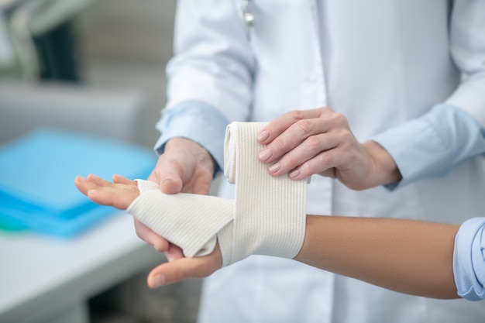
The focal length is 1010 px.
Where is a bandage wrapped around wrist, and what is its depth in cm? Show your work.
Location: (228, 218)
Endpoints: (129, 212), (304, 200)
Size in the image = sqrt((304 - 129)^2 + (212 - 200)^2) = 175 px
Real size ≈ 19.0 cm
Distance = focal length * real size / size in the image = 1010 * 19.0 / 175 = 109.7 cm
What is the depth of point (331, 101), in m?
1.301
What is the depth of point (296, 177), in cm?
112.2
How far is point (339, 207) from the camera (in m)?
1.325
